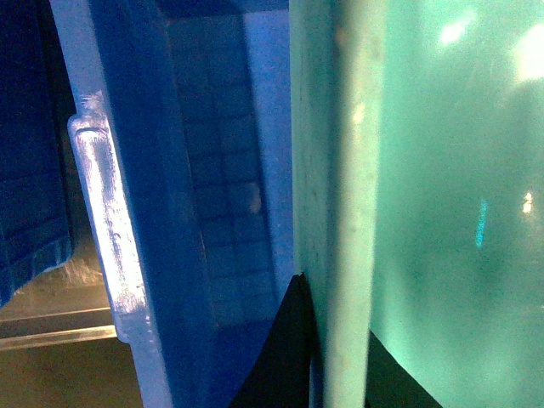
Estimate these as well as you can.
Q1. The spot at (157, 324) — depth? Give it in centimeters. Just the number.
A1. 17

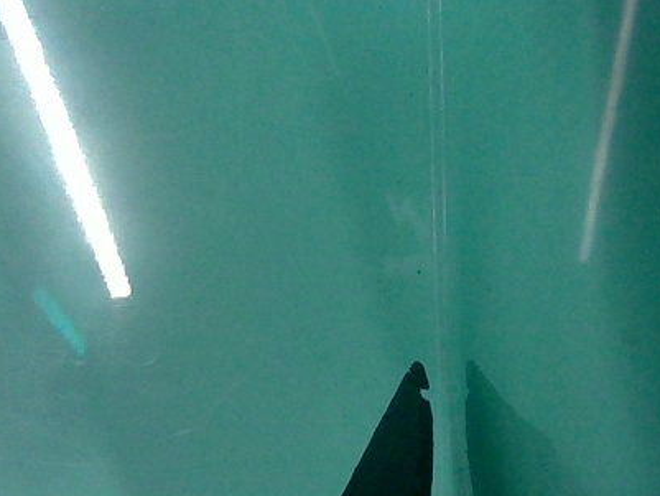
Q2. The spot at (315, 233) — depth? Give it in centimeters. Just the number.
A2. 11

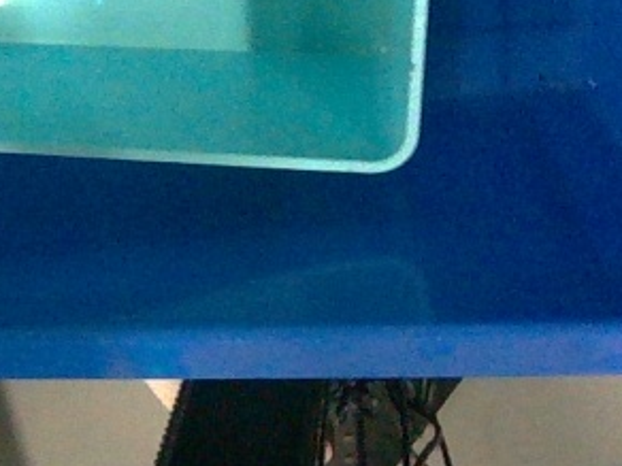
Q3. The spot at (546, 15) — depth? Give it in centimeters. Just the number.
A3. 35

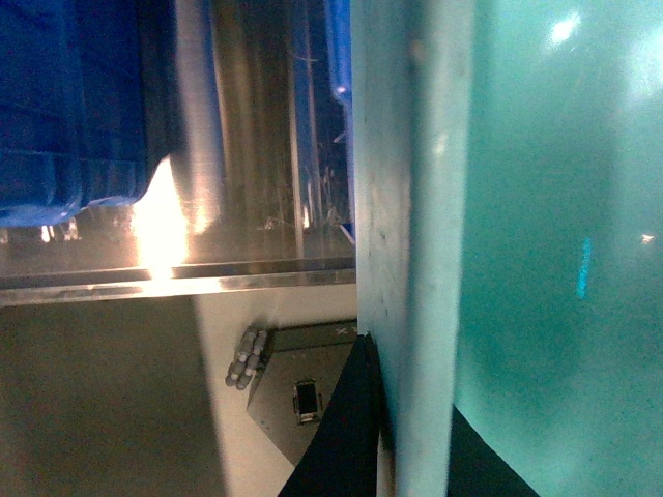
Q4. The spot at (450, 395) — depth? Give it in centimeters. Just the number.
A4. 7

